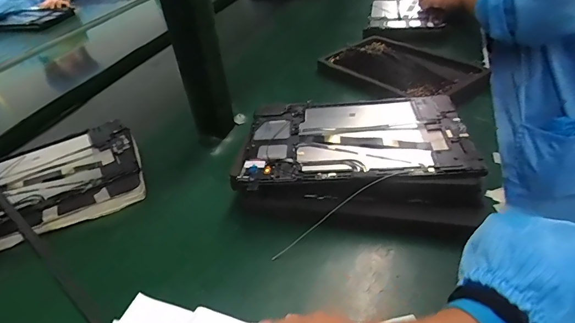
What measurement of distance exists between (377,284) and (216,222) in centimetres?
17.9

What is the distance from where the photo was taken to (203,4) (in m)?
0.421

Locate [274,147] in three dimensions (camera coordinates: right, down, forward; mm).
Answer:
(-15, -16, 420)

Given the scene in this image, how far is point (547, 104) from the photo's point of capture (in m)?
0.786

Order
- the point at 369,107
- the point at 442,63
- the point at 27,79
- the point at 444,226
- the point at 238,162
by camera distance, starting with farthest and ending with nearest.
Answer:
the point at 27,79
the point at 442,63
the point at 369,107
the point at 238,162
the point at 444,226

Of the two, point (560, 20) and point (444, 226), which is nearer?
point (444, 226)

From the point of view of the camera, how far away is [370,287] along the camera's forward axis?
0.331m

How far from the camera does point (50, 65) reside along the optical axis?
4.733ft

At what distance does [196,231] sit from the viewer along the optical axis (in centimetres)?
40.4

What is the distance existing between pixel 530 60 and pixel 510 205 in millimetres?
300

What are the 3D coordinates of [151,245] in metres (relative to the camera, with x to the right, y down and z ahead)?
(-0.146, 0.091, 0.402)

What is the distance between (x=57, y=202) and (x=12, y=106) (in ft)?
7.860

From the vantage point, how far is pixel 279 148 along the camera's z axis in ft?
1.377

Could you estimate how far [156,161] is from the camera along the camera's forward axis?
548 mm

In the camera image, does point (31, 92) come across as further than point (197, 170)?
Yes

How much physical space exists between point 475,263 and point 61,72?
5.372 ft

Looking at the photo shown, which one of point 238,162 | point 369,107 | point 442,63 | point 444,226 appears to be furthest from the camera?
point 442,63

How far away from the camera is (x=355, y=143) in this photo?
0.412 m

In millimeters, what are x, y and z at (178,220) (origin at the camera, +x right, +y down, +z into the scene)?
(-124, 67, 427)

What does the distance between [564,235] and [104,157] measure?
50.2 centimetres

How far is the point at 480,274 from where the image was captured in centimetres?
26.5

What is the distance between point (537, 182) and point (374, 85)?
0.433 meters

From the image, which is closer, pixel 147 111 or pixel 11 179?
pixel 11 179
